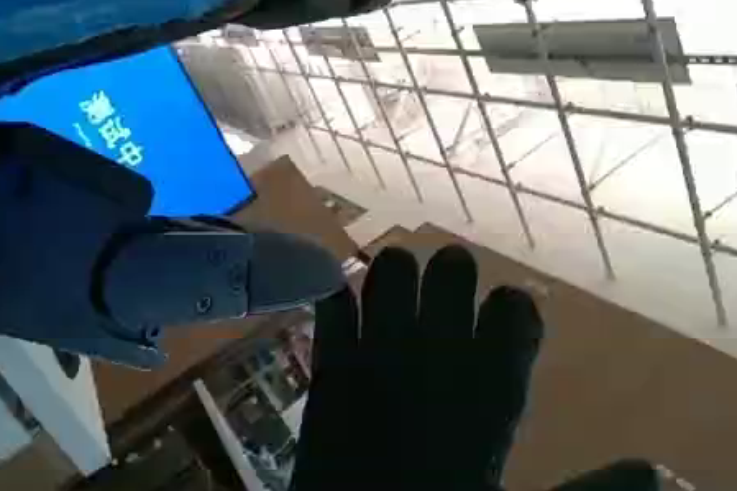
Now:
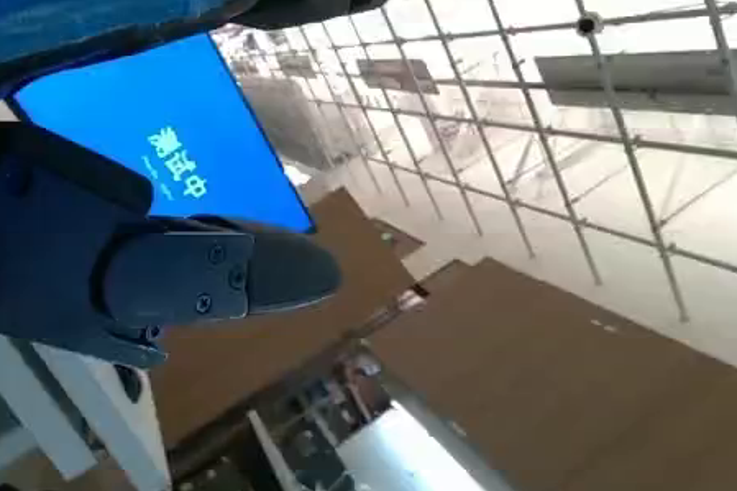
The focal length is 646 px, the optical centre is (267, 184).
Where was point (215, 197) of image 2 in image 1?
[154, 167]
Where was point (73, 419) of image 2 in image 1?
[7, 399]
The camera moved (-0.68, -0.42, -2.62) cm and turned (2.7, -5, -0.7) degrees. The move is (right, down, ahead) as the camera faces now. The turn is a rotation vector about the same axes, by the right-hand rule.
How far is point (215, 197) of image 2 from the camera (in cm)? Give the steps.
Match in image 1: (154, 167)
Lens distortion: small
Corrected for the turn = (154, 167) rotated by (-2.7, 5, 0.7) degrees = (211, 196)
Parallax in x = 211 - 215 = -4 px, too small to triangulate
Depth by eye ≈ 110.1 cm
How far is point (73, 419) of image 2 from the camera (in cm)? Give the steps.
Match in image 1: (7, 399)
Lens distortion: small
Corrected for the turn = (7, 399) rotated by (-2.7, 5, 0.7) degrees = (64, 423)
Parallax in x = 64 - 73 = -9 px, too small to triangulate
Depth by eye ≈ 91.2 cm
